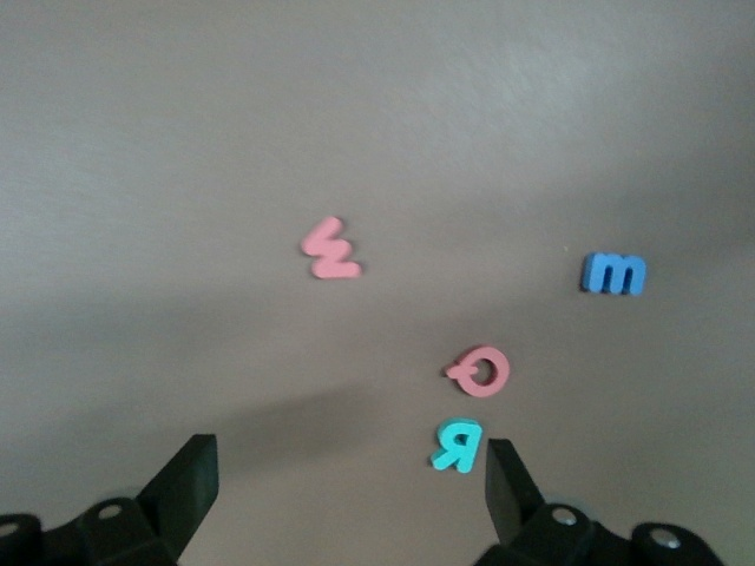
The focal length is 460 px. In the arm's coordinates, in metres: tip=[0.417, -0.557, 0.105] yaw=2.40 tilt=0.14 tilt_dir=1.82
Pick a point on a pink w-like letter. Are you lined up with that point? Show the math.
Pink w-like letter: at (332, 248)
Where the gripper would land: (341, 360)
Gap right in the picture ≈ -0.003 m
Gap up in the picture ≈ 0.068 m
Picture right, in the arm's axes = (cos(yaw), sin(yaw)) = (cos(2.40), sin(2.40)) = (-0.737, 0.675)
Picture up, in the arm's axes = (-sin(yaw), cos(yaw)) = (-0.675, -0.737)
Move = gap right × picture right + gap up × picture up = -0.003 × (-0.737, 0.675) + 0.068 × (-0.675, -0.737) = (-0.044, -0.052) m
Target = tip + move = (0.417, -0.557) + (-0.044, -0.052) = (0.373, -0.609) m
Distance to move = √((-0.044)² + (-0.052)²) = 0.068 m
Lined up (within 0.02 m)? 0.068 ≥ 0.02, so no
